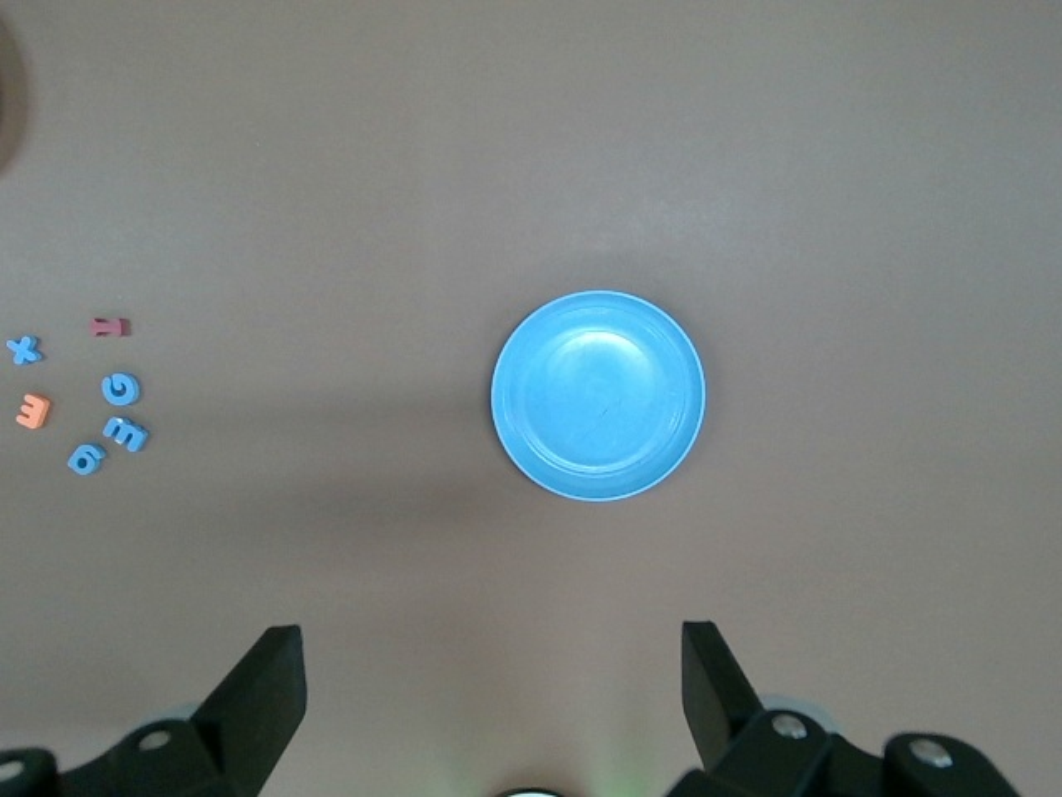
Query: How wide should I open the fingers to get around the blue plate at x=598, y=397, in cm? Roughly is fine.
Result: about 20 cm
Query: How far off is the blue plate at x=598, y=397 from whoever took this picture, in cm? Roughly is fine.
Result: about 61 cm
